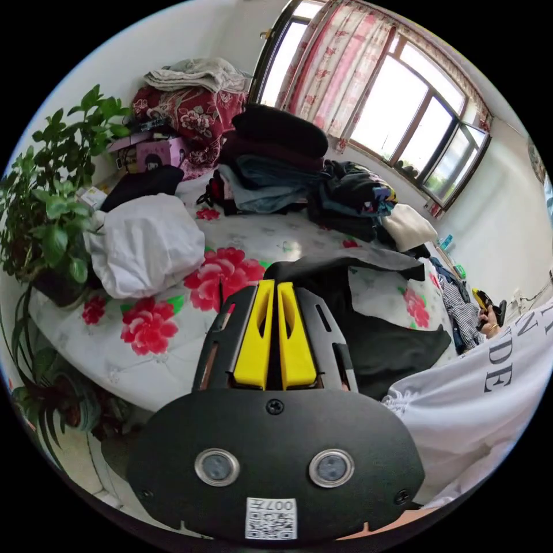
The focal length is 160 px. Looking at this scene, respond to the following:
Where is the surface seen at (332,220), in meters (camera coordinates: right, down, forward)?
(0.227, -0.253, 0.635)

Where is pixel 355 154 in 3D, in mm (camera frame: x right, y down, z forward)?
(798, -1307, 1261)

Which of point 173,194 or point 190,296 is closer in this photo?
point 190,296

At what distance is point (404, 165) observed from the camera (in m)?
1.456

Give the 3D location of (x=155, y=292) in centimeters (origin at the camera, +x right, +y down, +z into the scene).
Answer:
(-25.0, 2.4, 27.2)

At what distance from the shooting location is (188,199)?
512 mm

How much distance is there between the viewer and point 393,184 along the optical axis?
144.9cm

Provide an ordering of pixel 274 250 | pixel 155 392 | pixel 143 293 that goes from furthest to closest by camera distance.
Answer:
pixel 274 250, pixel 143 293, pixel 155 392

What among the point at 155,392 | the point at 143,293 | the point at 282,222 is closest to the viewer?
the point at 155,392

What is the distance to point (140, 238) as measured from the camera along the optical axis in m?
0.249

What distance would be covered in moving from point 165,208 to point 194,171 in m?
0.498

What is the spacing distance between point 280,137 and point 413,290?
2.680 ft

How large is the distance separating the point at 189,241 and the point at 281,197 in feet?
1.258

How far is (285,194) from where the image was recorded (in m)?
0.543

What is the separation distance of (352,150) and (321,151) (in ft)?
4.543

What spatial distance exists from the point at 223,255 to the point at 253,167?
0.867ft

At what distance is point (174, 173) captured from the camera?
0.497 m

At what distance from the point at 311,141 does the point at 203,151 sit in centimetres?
56.3

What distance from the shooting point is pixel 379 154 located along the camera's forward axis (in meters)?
1.406

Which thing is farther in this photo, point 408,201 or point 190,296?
point 408,201

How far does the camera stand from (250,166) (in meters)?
0.385

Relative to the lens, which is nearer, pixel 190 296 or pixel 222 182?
pixel 190 296

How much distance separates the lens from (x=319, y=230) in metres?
0.619
